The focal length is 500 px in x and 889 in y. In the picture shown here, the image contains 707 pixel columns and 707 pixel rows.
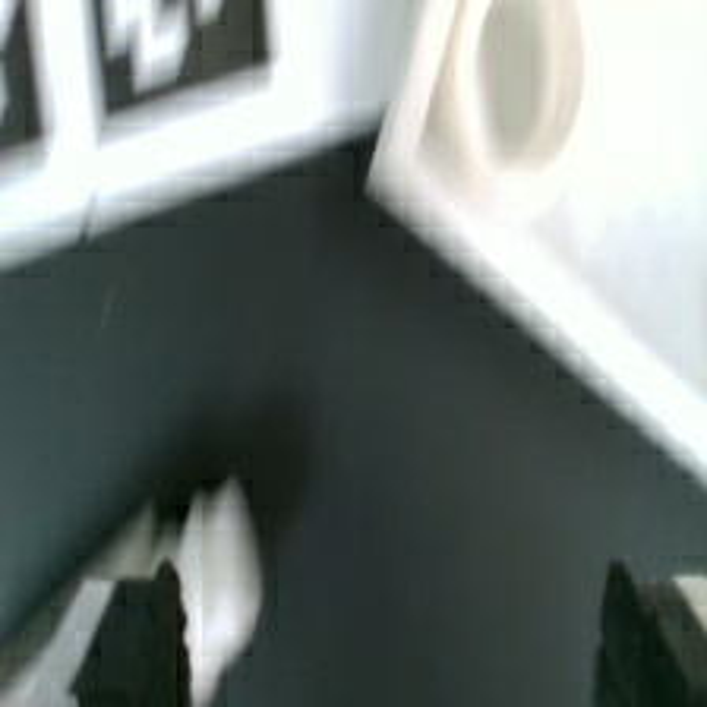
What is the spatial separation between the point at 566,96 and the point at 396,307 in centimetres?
5.9

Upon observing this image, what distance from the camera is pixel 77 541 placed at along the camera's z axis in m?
0.144

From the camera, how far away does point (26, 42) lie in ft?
0.430

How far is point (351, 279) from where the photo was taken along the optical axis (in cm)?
14.3

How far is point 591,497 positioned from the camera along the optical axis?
0.508 ft

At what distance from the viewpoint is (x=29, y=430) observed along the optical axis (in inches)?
5.53

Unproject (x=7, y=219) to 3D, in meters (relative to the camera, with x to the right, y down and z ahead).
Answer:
(-0.095, -0.020, 0.135)

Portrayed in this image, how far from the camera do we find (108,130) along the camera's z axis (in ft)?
0.442

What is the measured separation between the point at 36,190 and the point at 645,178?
0.565 feet

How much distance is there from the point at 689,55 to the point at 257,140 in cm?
12.6

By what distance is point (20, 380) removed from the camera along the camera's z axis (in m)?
0.139

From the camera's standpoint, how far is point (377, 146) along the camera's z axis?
0.461 feet

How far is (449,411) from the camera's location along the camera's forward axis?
0.149 m

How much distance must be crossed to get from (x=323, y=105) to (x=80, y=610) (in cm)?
9.3

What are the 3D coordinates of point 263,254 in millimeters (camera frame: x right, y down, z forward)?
(-27, -15, 141)

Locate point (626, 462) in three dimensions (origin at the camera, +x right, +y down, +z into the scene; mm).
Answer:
(83, 20, 154)

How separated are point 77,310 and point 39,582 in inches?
1.84

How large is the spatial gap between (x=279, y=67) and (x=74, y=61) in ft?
0.176
